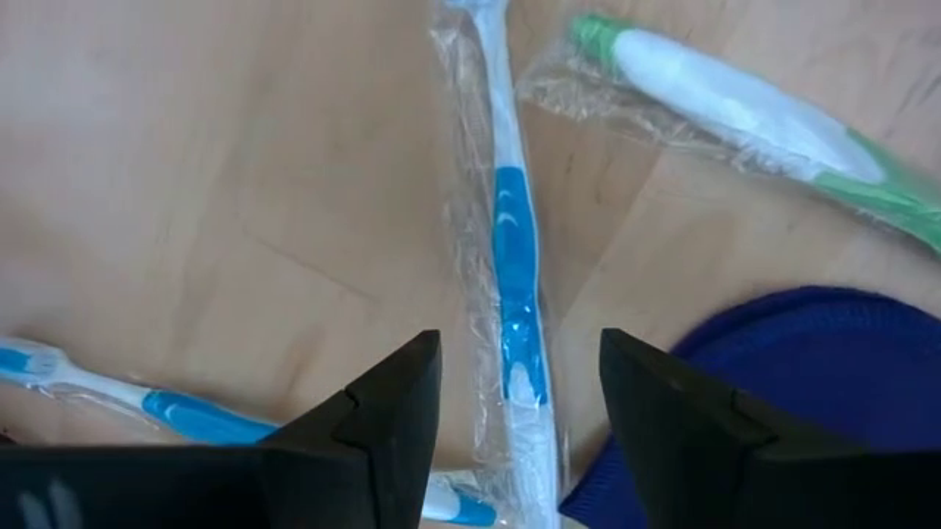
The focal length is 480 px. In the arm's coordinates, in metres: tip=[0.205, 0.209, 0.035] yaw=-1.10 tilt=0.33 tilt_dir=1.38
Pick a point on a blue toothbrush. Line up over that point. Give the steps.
Blue toothbrush: at (507, 279)
Where the gripper would land: (527, 329)
Gap right in the image ≈ -0.005 m
Gap up in the image ≈ 0.013 m
Image right, in the arm's axes = (cos(yaw), sin(yaw)) = (cos(-1.10), sin(-1.10)) = (0.454, -0.891)
Image up, in the arm's axes = (-sin(yaw), cos(yaw)) = (0.891, 0.454)
Move = gap right * image right + gap up * image up = -0.005 * (0.454, -0.891) + 0.013 * (0.891, 0.454) = (0.009, 0.010) m
New position = tip + move = (0.205, 0.209) + (0.009, 0.010) = (0.214, 0.219) m
Distance to move = sqrt(0.009^2 + 0.010^2) = 0.013 m
Lined up before moving (within 0.02 m)? 0.013 < 0.02, so yes
